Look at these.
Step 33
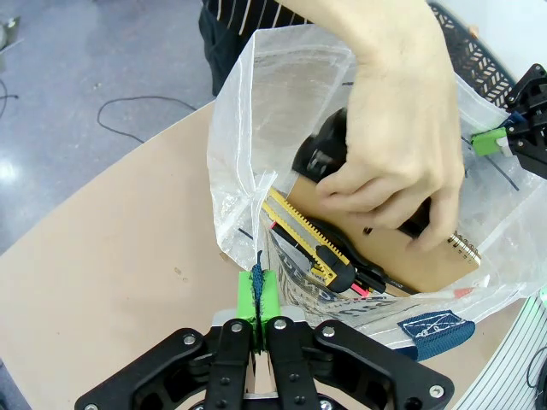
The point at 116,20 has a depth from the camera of 1603 millimeters.
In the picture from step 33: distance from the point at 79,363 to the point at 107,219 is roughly 197 millimeters
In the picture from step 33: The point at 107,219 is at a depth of 363 millimeters.
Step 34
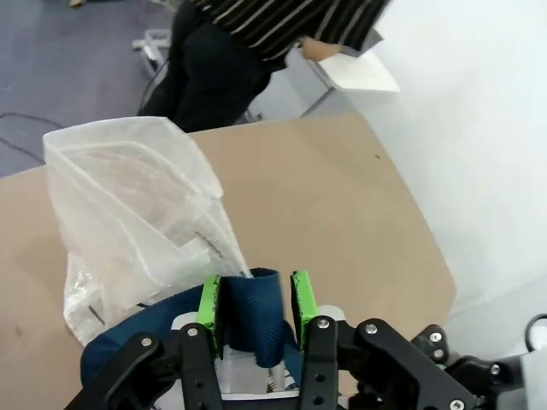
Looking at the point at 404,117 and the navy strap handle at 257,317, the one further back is the point at 404,117.
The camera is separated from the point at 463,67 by 1067 millimeters.
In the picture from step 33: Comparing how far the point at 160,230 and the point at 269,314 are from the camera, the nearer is the point at 269,314.
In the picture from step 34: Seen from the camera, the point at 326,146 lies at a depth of 662 millimeters.
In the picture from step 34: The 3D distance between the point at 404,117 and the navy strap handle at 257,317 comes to 1428 millimeters.
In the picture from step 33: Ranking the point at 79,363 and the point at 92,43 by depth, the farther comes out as the point at 92,43.
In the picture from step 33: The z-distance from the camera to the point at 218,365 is 84 millimeters.
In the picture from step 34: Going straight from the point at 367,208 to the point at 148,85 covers 1534 millimeters.
